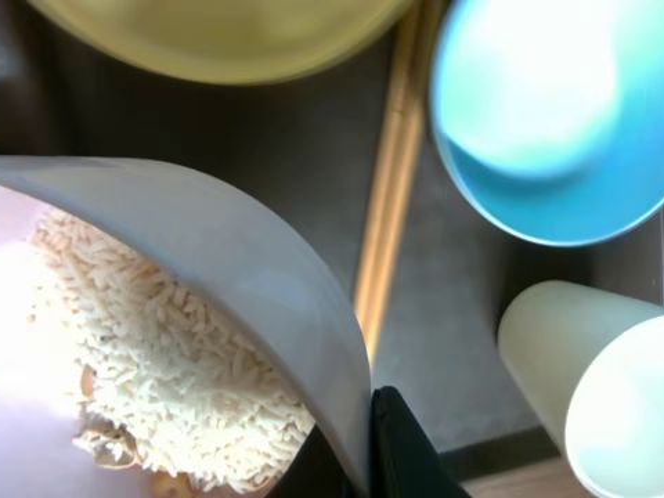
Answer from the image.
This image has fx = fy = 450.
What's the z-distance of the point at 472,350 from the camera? About 0.235 m from the camera.
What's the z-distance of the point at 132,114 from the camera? About 0.200 m from the camera.
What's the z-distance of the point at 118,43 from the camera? About 0.184 m from the camera.
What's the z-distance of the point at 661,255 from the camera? About 0.229 m from the camera.
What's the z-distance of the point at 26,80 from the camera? About 0.195 m from the camera.
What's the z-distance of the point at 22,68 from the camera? About 0.194 m from the camera.
